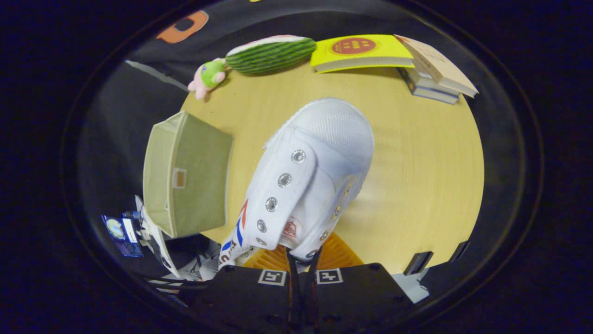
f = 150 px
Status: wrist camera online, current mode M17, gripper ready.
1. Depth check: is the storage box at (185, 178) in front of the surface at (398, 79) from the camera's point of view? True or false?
True.
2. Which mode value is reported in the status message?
The mode is M17.
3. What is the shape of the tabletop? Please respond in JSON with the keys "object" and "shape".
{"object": "tabletop", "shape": "round"}
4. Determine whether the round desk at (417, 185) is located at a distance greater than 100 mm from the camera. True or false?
True.
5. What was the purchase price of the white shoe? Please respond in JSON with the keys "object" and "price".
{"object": "white shoe", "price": "cannot be determined from the photo"}
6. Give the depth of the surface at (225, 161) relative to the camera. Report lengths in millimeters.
Along the camera's viewing axis, the surface at (225, 161) is 348 mm out.
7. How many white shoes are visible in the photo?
There is one white shoe visible.
